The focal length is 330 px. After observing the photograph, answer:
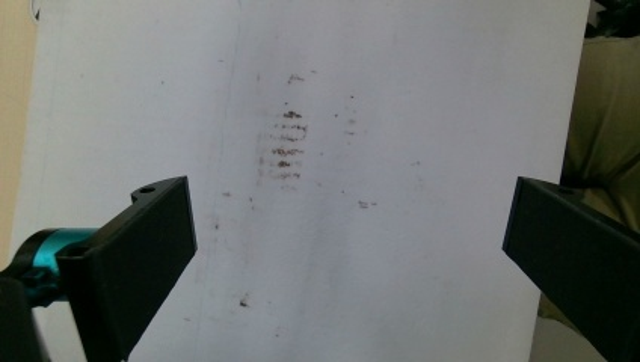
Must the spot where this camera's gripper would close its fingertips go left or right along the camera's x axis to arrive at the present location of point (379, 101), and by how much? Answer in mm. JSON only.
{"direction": "right", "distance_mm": 44}

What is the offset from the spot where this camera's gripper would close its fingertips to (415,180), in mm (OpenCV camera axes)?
(75, -8, 177)

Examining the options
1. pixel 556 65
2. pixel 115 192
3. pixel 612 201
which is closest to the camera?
pixel 556 65

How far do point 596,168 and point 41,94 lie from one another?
25.43 inches

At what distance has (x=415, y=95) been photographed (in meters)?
0.291

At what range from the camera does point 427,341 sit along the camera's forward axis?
29.0cm

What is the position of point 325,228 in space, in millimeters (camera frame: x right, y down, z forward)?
(5, 43, 298)

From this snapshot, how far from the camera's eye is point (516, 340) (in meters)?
0.283

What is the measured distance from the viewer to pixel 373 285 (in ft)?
0.966

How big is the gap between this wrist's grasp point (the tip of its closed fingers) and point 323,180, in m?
0.185

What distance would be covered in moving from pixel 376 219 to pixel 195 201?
0.170 metres

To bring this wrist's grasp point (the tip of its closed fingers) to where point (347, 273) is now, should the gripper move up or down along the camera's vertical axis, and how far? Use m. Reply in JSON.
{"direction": "down", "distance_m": 0.076}

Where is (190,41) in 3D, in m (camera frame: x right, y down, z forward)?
(-0.123, -0.132, 0.309)

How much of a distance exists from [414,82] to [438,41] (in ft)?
0.137

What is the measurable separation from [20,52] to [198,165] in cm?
23.1

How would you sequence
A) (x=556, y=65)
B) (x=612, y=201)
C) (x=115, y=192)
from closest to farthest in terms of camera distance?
(x=556, y=65)
(x=115, y=192)
(x=612, y=201)

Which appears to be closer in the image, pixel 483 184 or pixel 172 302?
pixel 483 184

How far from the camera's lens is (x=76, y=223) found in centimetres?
32.0

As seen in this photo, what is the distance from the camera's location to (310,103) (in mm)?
299

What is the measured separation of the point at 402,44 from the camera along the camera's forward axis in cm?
29.2

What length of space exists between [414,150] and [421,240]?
0.081m

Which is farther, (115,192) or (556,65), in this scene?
(115,192)

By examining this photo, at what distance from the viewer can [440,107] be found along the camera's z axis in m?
0.289

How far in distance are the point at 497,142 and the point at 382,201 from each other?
0.367 ft

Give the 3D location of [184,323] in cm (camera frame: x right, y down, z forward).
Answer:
(-12.9, 13.6, 31.0)

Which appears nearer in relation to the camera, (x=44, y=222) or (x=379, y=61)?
(x=379, y=61)

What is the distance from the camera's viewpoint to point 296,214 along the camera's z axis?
0.985 ft
